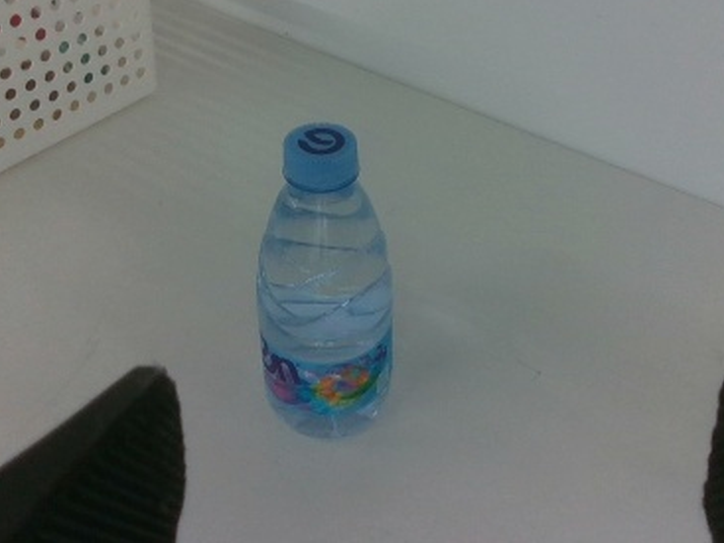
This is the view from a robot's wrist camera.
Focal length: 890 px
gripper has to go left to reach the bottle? Yep.
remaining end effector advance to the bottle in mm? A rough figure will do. 246 mm.
